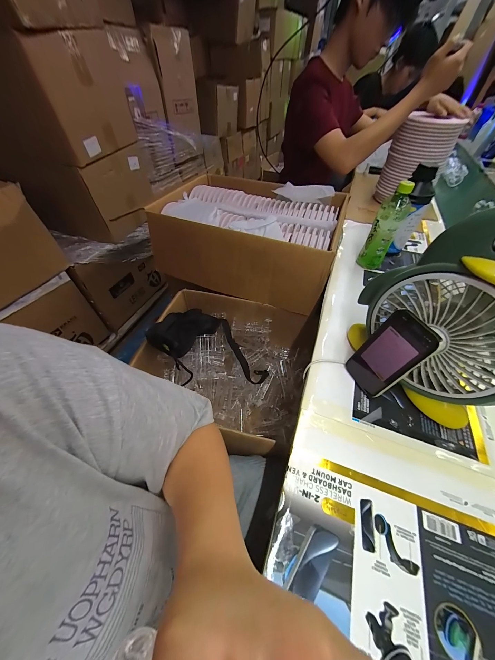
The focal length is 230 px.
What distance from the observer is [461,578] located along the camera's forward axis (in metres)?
0.264

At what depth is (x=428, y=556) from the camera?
27.6 centimetres

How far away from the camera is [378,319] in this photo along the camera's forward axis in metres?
0.397

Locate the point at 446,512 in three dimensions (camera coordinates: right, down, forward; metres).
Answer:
(0.264, 0.242, 0.302)

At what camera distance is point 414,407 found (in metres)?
0.390

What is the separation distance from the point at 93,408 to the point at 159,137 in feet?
5.388

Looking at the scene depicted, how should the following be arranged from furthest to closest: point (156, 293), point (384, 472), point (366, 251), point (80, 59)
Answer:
point (156, 293) > point (80, 59) > point (366, 251) > point (384, 472)

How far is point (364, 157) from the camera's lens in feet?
2.392

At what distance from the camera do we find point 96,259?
41.29 inches

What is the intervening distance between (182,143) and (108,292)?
1.090 m

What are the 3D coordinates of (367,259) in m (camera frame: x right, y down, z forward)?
(0.325, -0.192, 0.615)

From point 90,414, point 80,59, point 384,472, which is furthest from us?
point 80,59

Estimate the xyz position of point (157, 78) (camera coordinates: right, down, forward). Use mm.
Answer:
(-446, -1242, 1124)

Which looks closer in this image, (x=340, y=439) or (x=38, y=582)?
(x=38, y=582)

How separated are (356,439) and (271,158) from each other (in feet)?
7.266

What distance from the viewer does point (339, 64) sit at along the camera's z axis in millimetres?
760

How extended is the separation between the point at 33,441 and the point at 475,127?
2.535 metres

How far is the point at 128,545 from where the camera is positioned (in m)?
0.196

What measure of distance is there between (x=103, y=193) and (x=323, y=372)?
1.305 meters

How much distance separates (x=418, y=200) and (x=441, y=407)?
48.6 centimetres

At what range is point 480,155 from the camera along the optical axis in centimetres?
124.6

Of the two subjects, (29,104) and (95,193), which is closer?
(29,104)

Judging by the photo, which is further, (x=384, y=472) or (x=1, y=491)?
(x=384, y=472)
